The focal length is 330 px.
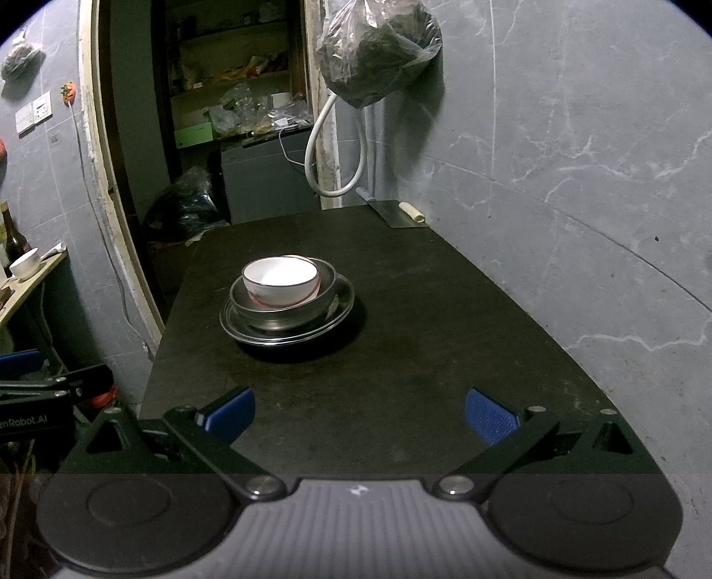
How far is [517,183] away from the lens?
363 mm

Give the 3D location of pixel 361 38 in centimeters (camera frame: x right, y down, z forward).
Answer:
(-0.1, -44.0, 40.6)

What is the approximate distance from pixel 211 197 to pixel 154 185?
432 millimetres

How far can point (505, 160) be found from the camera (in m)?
0.372

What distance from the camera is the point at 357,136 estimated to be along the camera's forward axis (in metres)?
0.875

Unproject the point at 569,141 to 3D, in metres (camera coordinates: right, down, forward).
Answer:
(0.215, -0.173, 0.260)

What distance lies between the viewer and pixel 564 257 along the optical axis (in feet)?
1.035

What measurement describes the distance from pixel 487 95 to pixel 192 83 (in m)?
2.011

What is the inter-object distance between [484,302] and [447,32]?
436 millimetres

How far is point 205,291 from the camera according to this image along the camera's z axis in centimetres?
47.4

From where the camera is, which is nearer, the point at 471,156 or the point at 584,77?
the point at 584,77

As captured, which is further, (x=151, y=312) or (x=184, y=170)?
(x=184, y=170)

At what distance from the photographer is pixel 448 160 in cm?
50.9

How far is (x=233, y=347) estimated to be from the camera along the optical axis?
14.43 inches

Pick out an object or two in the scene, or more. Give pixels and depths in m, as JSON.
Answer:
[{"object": "white ceramic bowl", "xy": [281, 282], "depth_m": 0.344}, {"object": "grey wall", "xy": [579, 156], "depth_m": 0.254}, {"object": "pale handle", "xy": [412, 213], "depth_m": 0.664}, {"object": "steel bowl", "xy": [327, 294], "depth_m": 0.347}, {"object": "steel plate", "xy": [343, 310], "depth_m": 0.361}, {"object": "bench", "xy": [445, 285], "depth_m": 0.454}]

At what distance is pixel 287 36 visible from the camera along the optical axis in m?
1.508

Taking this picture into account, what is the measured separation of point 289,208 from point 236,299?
1063 mm

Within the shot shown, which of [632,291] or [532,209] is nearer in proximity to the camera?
[632,291]
